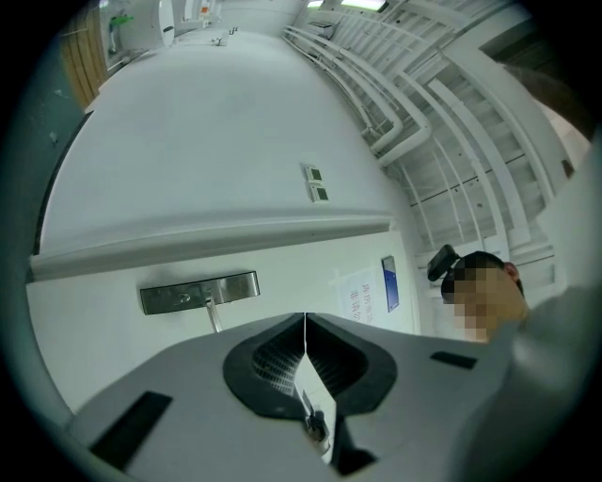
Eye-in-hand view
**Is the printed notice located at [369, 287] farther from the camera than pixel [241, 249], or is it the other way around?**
printed notice located at [369, 287]

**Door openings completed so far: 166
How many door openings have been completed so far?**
166 door openings

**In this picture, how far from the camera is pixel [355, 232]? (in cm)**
75.7

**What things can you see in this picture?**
A white door with a metal handle, paper and blue signs, wall switches, ceiling pipes, a person with a pixelated face, and a gripper.

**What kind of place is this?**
Indoors, by a door in a white-walled corridor

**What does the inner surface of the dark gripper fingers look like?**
Ridged, with a fine grid-like texture

